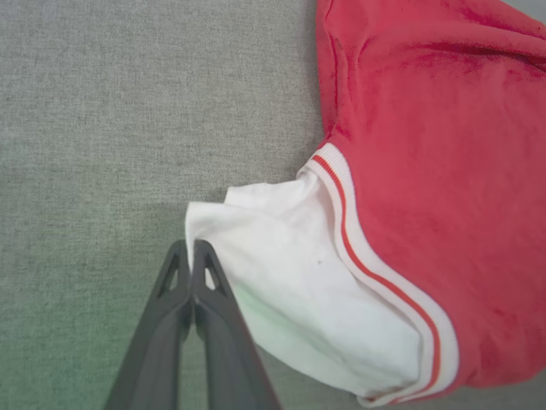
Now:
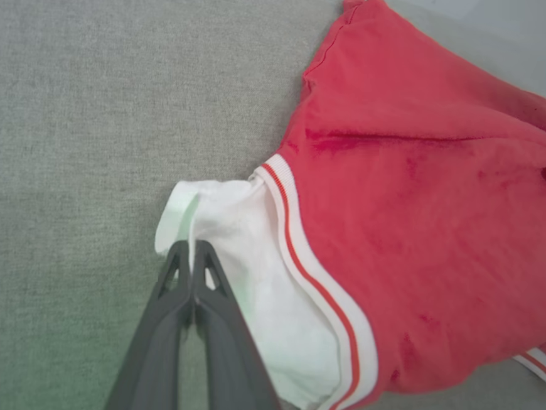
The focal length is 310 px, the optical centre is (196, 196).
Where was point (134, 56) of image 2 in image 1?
[186, 22]
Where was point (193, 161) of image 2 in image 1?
[251, 135]
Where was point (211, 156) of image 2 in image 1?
[270, 131]
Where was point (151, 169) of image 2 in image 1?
[208, 143]
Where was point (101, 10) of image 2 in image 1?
out of view
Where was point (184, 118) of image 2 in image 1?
[241, 89]
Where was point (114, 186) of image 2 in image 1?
[170, 160]
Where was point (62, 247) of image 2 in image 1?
[119, 222]
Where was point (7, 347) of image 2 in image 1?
[67, 323]
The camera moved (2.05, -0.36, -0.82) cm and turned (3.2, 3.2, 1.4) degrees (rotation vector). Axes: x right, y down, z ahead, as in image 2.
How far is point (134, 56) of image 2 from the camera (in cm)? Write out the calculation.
Same point in image 1: (186, 22)
Lens distortion: small
With the camera's turn undone = (186, 22) rotated by (-3.2, -3.2, -1.4) degrees = (165, 44)
Disparity in x = 165 − 134 = 31 px
Pixels from centre = 165 − 196 = -31 px
Depth = (focal length × move right − pixels from centre × move ahead) / disparity = (310 × 2.05 − (-31) × (-0.82)) / 31 = (635.5 − 25.42) / 31 = 610.08 / 31 = 19.7 cm
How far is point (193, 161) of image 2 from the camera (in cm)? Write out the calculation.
Same point in image 1: (251, 135)
Lens distortion: small
With the camera's turn undone = (251, 135) rotated by (-3.2, -3.2, -1.4) degrees = (232, 152)
Disparity in x = 232 − 193 = 39 px
Pixels from centre = 232 − 196 = 36 px
Depth = (focal length × move right − pixels from centre × move ahead) / disparity = (310 × 2.05 − 36 × (-0.82)) / 39 = (635.5 − (-29.52)) / 39 = 665.02 / 39 = 17.1 cm
